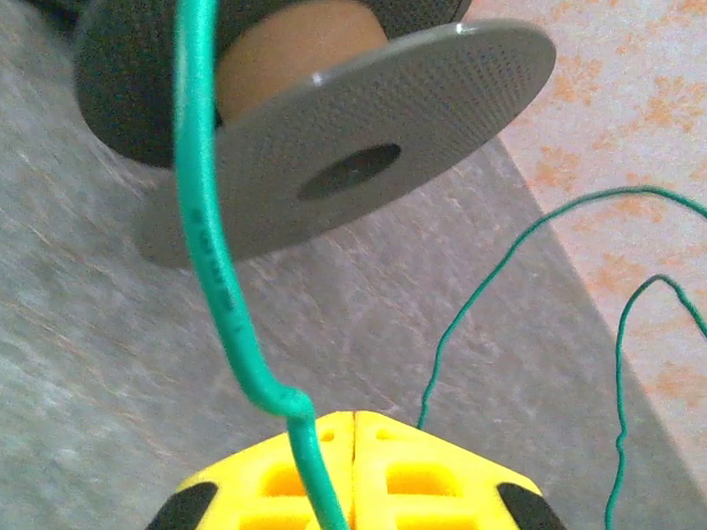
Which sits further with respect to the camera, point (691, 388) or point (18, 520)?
point (691, 388)

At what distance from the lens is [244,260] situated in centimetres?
27.8

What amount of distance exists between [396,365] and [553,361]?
0.206 metres

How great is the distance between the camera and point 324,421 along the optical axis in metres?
0.085

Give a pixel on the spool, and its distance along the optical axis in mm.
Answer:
(362, 120), 149 mm

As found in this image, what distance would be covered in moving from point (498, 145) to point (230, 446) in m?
0.444

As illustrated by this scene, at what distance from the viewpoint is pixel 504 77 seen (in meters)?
0.166

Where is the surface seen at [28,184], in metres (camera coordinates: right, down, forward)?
(-0.165, -0.041, 0.226)

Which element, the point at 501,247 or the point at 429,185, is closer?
the point at 429,185

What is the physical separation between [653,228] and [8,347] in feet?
1.816

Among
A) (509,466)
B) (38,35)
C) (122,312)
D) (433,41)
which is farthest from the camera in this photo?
(509,466)

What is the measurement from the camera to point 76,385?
0.209m

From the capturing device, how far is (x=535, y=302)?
1.506 feet

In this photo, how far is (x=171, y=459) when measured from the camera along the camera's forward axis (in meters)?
0.221

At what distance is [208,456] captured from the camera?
23.1 cm

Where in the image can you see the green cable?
(206, 223)

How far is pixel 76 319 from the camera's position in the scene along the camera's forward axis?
0.218 meters

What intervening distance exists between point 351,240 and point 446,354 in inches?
4.69

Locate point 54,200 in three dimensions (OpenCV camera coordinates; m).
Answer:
(-0.154, -0.033, 0.230)
